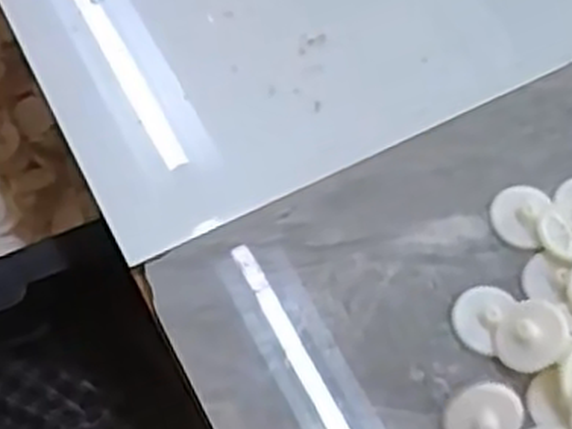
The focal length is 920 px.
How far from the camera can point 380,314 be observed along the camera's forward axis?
0.932ft

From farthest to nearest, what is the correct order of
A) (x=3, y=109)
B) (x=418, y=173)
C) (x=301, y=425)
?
(x=3, y=109) → (x=418, y=173) → (x=301, y=425)

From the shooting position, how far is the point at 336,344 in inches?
11.02

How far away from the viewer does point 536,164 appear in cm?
30.7

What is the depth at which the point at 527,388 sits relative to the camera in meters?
0.272

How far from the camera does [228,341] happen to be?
27.8 cm

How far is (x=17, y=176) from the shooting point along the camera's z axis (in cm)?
48.1

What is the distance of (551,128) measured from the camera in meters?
0.314

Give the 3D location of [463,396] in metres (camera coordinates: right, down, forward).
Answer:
(0.050, 0.051, 0.259)

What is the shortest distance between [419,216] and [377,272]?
0.081ft

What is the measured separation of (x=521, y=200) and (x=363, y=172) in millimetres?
52

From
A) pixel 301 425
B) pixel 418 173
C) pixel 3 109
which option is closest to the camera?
pixel 301 425

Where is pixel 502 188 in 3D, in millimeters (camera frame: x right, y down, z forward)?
(72, -9, 302)

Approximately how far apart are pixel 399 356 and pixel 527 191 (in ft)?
0.232

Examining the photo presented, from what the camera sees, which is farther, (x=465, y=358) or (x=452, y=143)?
(x=452, y=143)

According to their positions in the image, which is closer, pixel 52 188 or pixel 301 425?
pixel 301 425

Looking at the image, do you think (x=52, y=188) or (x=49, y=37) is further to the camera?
(x=52, y=188)

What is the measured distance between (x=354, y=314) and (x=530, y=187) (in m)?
0.075

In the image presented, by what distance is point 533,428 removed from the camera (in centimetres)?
26.5

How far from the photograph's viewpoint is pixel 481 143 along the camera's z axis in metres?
0.311

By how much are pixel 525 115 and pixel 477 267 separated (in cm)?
6.1

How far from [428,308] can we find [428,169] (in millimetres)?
50

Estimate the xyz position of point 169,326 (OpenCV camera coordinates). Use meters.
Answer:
(-0.035, 0.034, 0.281)
